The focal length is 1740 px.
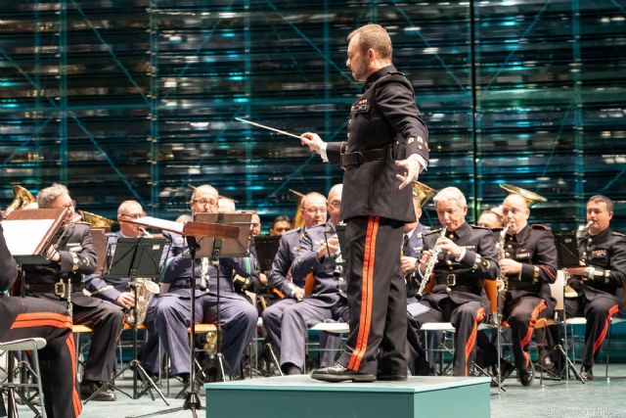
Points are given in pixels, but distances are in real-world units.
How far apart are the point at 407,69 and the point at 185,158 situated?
257cm

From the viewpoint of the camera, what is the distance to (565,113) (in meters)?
17.8

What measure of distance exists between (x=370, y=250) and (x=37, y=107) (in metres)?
12.1

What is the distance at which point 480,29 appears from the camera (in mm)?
17956

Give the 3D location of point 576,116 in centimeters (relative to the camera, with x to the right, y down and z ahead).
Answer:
(269, -95, 1777)

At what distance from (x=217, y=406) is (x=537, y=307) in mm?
6110

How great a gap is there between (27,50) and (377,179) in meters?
12.2

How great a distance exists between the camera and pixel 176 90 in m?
18.7

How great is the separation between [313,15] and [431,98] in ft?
5.18

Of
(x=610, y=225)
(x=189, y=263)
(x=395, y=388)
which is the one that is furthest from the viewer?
(x=610, y=225)

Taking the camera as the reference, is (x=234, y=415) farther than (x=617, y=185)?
No

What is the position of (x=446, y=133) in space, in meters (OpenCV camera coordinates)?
(1.38, -0.78, 18.00)

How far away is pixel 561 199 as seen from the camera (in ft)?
58.1

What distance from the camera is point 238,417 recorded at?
7197 mm

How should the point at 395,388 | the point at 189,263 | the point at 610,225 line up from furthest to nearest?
the point at 610,225
the point at 189,263
the point at 395,388

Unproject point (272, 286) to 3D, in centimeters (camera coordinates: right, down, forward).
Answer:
(-31, 60, 1350)

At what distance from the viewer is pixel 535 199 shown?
14276 millimetres

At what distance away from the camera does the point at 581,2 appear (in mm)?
17864

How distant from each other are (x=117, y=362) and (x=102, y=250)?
5.02 meters

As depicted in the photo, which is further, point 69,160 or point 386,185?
point 69,160

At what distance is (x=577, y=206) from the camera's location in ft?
57.8

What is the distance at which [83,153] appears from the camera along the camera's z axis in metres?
18.7

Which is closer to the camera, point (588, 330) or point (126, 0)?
point (588, 330)
